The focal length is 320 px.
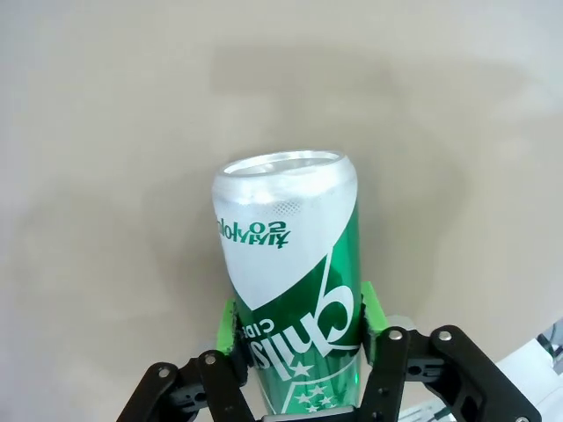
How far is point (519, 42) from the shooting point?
127 millimetres

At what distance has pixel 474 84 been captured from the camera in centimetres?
13.4

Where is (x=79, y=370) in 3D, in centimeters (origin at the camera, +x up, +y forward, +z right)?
(-10.3, 16.6, -13.6)

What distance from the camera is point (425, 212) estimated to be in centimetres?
15.5

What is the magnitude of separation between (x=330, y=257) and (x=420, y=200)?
3.05 inches

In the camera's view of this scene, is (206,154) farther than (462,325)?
No

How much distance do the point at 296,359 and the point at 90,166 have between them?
12.1 cm

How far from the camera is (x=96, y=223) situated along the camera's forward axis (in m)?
0.135

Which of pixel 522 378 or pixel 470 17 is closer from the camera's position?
pixel 470 17

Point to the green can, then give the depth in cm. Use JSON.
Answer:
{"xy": [289, 263], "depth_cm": 9.7}

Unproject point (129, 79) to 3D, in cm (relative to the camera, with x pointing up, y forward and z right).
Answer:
(5.8, 11.6, -6.5)

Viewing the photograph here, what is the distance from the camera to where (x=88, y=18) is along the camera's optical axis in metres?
0.103

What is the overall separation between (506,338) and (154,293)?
0.267 m

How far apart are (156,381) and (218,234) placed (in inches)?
2.92

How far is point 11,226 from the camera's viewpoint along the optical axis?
0.129 metres

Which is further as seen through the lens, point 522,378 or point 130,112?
point 522,378

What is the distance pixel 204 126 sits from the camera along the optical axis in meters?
0.128

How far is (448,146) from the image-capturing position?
0.144 m
